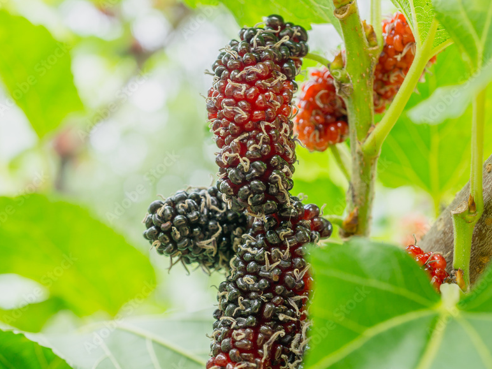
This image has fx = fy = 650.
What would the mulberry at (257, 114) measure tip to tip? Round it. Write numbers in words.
three centimetres
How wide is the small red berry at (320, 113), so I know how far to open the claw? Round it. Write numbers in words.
one centimetre
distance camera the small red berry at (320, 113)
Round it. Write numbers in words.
thirteen centimetres
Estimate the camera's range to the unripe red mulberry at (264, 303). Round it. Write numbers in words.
ten centimetres
